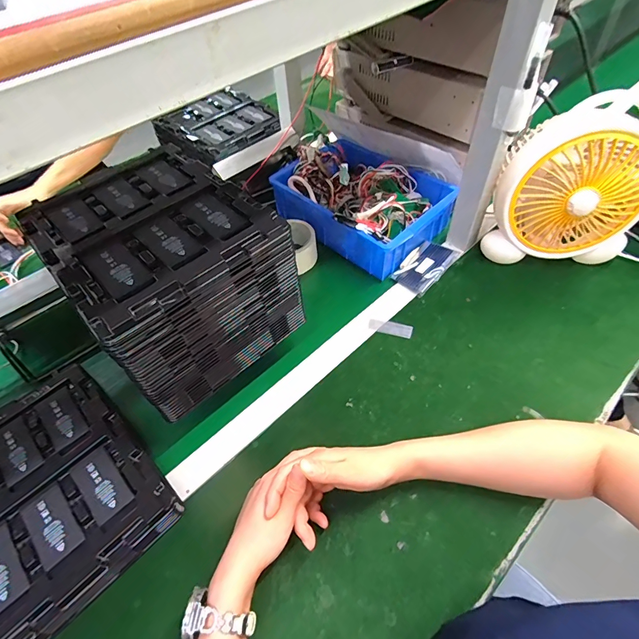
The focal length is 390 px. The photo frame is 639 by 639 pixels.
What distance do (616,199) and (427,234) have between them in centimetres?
27.9

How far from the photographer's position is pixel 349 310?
66.3 cm

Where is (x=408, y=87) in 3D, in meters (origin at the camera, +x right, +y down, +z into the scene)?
(0.166, -0.432, 0.723)

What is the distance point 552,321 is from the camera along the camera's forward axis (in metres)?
0.587

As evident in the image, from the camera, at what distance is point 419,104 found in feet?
2.389

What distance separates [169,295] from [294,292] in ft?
0.558

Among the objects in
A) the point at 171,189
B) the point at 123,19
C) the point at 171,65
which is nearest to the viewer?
the point at 123,19

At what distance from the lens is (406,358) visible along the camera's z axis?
0.565 meters

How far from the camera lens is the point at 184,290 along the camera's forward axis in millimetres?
373

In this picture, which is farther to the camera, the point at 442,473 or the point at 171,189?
the point at 171,189

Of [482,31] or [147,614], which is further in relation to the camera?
[482,31]

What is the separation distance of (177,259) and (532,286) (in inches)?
21.19

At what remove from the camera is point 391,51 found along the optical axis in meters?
0.707

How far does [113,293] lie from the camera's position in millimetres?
372

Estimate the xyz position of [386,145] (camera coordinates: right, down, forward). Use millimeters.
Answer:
(133, -345, 768)

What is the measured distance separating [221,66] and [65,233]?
11.63 inches

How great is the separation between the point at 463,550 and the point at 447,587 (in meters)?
0.041

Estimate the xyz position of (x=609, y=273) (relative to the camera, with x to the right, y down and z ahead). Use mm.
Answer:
(470, -75, 629)

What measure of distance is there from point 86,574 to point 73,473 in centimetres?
11.6

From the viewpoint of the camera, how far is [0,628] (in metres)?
0.367

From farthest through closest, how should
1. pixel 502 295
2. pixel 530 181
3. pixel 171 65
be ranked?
pixel 502 295, pixel 530 181, pixel 171 65

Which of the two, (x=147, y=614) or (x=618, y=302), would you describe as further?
(x=618, y=302)

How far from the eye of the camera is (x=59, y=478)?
0.460m
